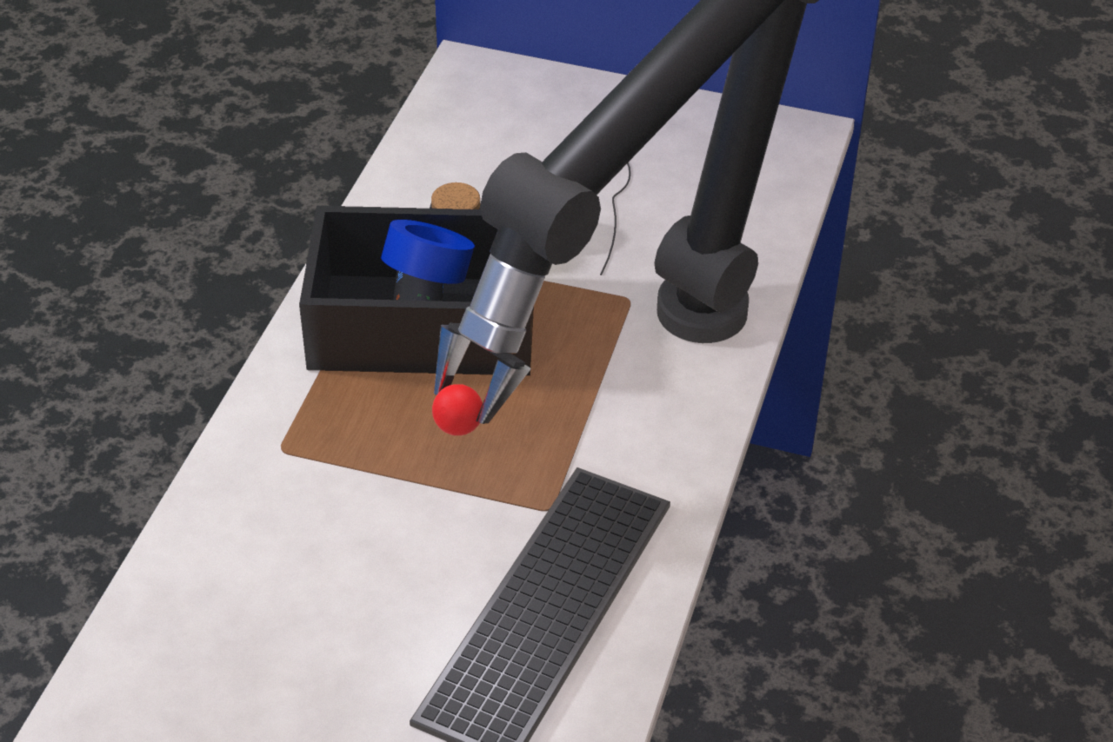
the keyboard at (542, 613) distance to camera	2.29 m
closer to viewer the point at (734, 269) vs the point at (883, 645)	the point at (734, 269)
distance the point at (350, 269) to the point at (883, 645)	1.15 m
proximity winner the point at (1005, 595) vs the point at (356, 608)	the point at (356, 608)
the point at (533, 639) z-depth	2.26 m
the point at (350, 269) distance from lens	2.71 m
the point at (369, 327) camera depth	2.53 m
